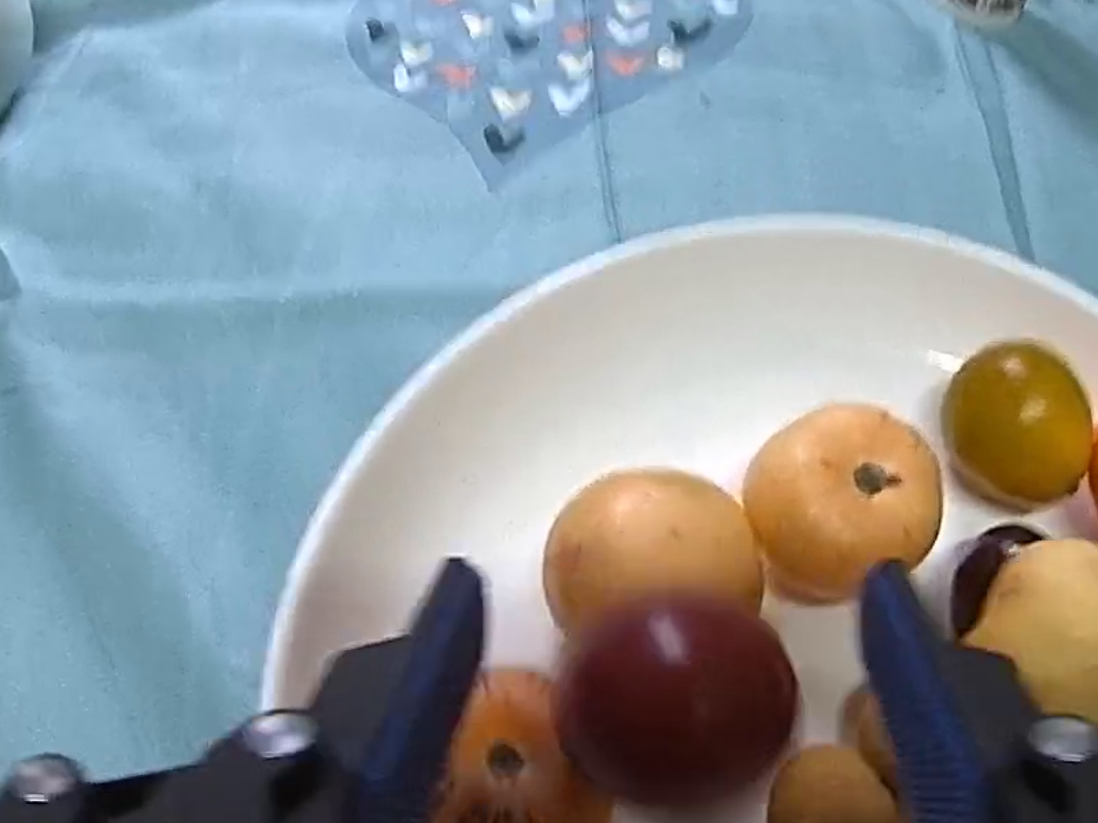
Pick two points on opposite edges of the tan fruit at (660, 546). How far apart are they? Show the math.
Real size ~ 4.3 cm
Edges: (542, 564), (753, 533)
Size in the image = sqrt((753 - 542)**2 + (564 - 533)**2) = 213 px
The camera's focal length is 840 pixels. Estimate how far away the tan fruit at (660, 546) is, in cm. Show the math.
Depth = focal length * real size / size in the image = 840 * 4.3 / 213 = 17.0 cm
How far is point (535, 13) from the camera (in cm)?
32.5
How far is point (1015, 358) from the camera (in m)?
0.192
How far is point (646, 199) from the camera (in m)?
0.270
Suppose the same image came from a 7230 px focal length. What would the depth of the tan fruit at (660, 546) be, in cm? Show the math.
Depth = focal length * real size / size in the image = 7230 * 4.3 / 213 = 146.0 cm
